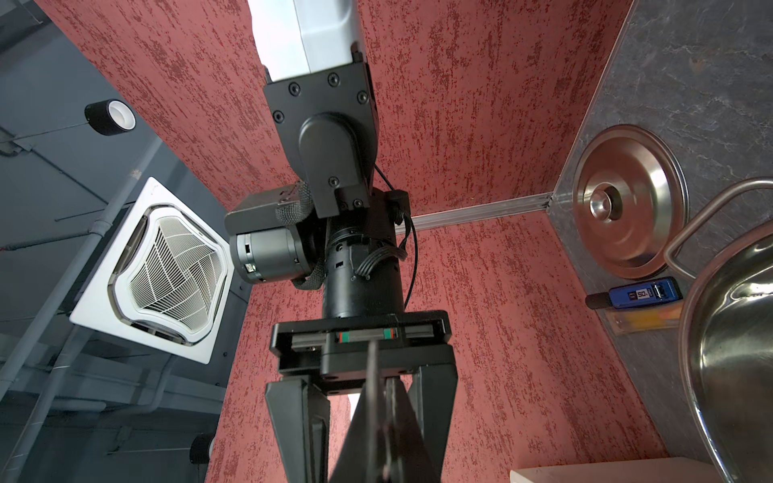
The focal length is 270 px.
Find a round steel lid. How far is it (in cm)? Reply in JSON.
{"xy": [629, 202], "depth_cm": 46.4}
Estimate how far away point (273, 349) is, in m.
0.146
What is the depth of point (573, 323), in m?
0.648
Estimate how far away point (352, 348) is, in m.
0.140
